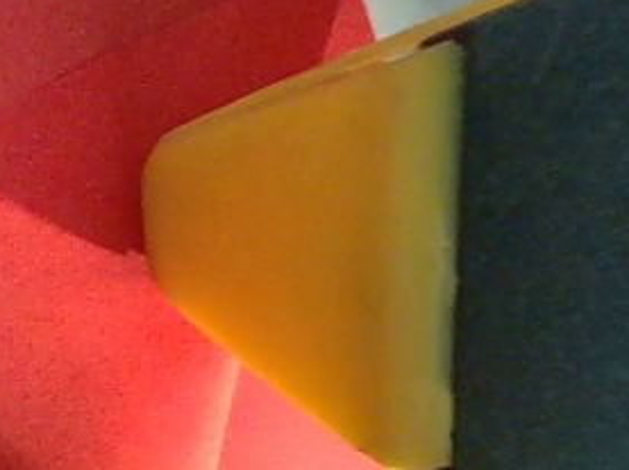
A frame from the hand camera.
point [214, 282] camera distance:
8.4 cm
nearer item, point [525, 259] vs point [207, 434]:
point [525, 259]
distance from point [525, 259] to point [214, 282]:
3.2 cm
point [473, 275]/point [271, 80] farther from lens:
point [271, 80]
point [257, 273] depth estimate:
7.9 cm
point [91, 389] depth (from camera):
9.0 cm
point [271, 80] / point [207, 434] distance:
4.1 cm
